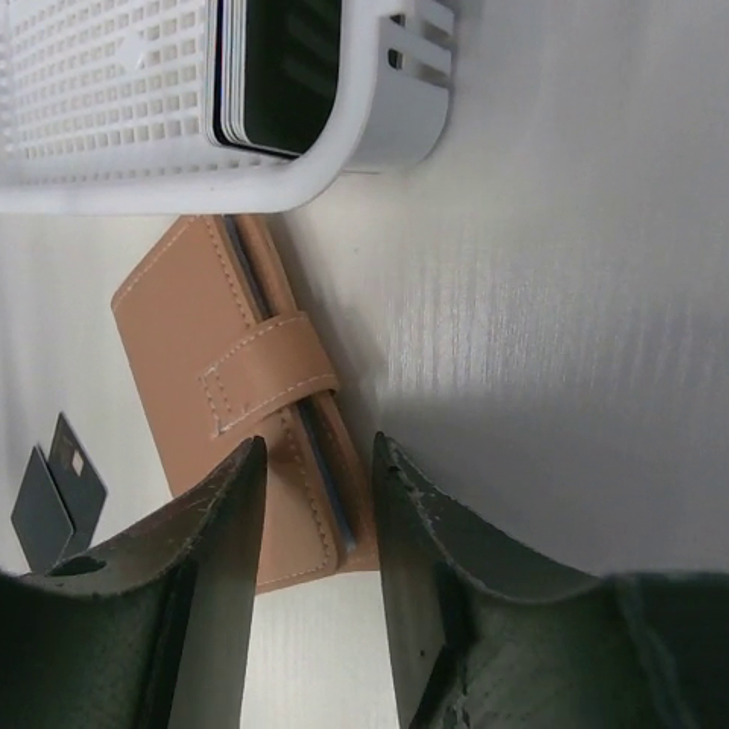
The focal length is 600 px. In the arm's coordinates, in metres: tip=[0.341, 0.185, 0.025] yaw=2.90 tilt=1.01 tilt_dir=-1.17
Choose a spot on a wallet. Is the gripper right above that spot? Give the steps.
Wallet: at (190, 340)
Going straight down, the gripper lands at: (320, 450)
Offset right in the image ≈ -0.043 m
Offset up in the image ≈ 0.025 m
Image right, in the arm's axes = (cos(yaw), sin(yaw)) = (cos(2.90), sin(2.90)) = (-0.971, 0.239)
Image up, in the arm's axes = (-sin(yaw), cos(yaw)) = (-0.239, -0.971)
Move = offset right * image right + offset up * image up = -0.043 * (-0.971, 0.239) + 0.025 * (-0.239, -0.971) = (0.036, -0.035) m
New position = tip + move = (0.341, 0.185) + (0.036, -0.035) = (0.377, 0.150) m
Distance to move = sqrt(0.036^2 + (-0.035)^2) = 0.050 m
Lined up (within 0.02 m)? 0.050 >= 0.02, so no
